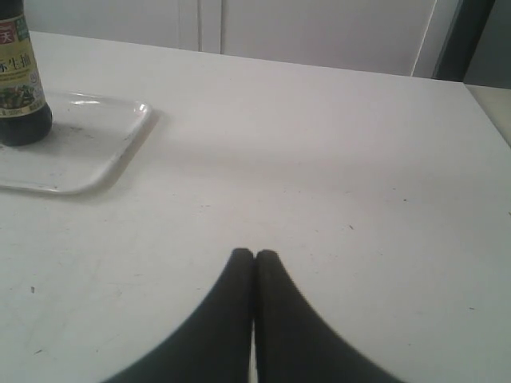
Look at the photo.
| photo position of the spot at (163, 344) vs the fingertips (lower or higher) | lower |
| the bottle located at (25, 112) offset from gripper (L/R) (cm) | left by 23.1 |
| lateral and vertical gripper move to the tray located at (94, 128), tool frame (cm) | left by 18.4; down by 3.9 |
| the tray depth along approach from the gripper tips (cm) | 35.7 |
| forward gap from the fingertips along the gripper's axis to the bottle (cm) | 30.6 |
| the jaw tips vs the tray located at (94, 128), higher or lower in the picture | lower |
